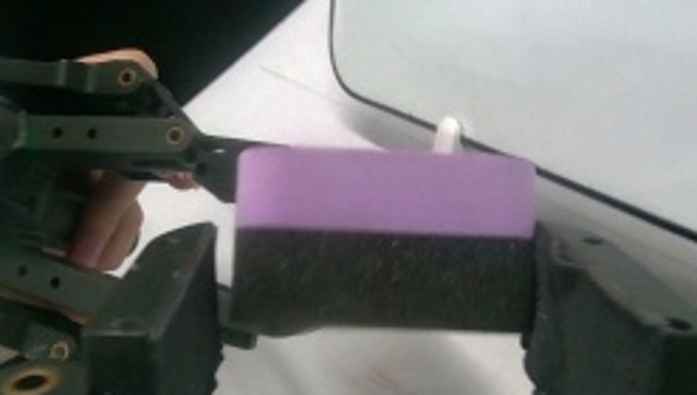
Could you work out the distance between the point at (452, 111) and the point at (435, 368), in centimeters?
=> 10.4 cm
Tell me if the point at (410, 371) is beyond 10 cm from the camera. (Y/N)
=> Y
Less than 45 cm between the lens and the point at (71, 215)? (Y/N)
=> Y
